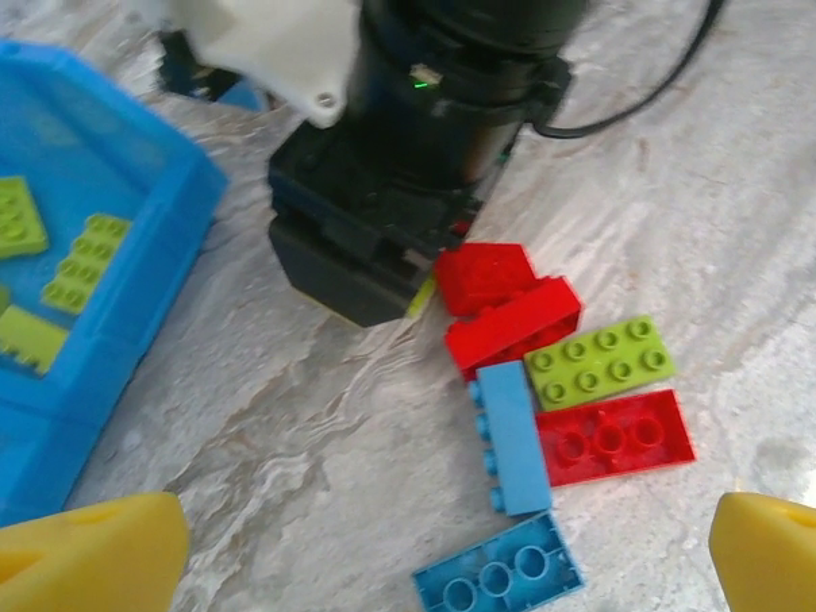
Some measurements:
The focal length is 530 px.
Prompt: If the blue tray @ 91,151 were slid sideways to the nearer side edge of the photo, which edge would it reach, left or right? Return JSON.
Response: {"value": "left"}

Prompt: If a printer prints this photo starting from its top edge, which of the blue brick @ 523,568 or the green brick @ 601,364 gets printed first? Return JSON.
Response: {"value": "the green brick"}

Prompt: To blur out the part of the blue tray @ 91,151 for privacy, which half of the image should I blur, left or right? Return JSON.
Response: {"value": "left"}

